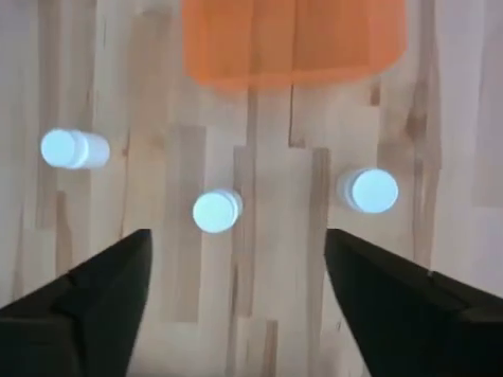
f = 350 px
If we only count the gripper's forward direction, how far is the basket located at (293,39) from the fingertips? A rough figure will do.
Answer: about 11 inches
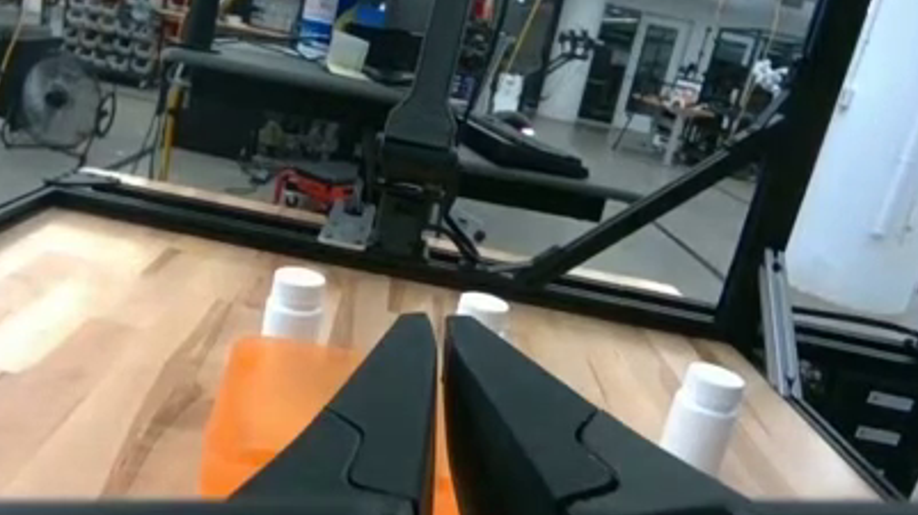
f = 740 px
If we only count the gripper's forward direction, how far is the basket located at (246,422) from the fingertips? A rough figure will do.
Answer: about 9 inches
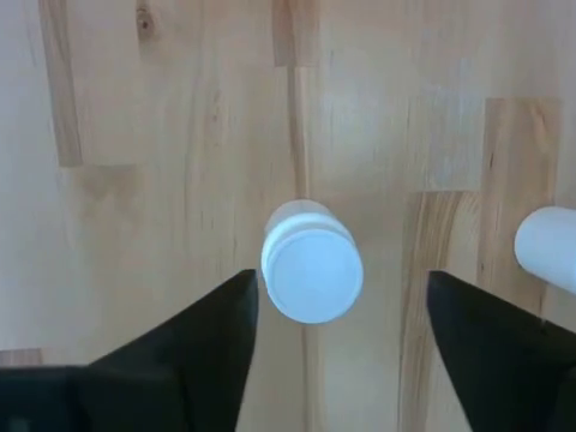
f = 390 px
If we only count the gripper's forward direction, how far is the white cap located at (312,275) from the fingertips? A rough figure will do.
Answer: about 1 inch
